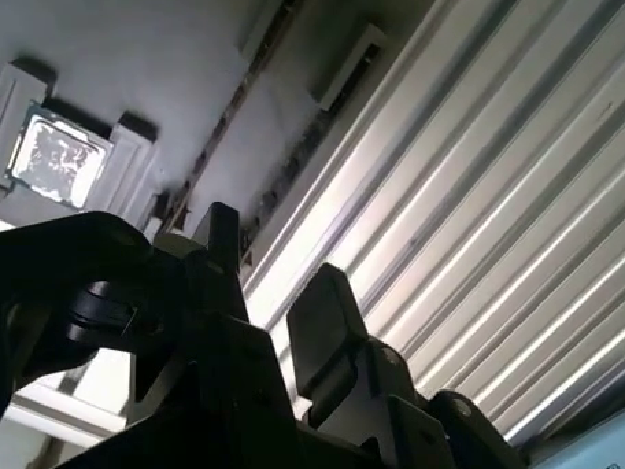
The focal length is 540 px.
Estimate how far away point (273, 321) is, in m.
0.30
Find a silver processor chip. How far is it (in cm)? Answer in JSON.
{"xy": [58, 161], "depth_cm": 23.1}
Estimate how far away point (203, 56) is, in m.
0.22
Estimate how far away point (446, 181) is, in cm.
26.1
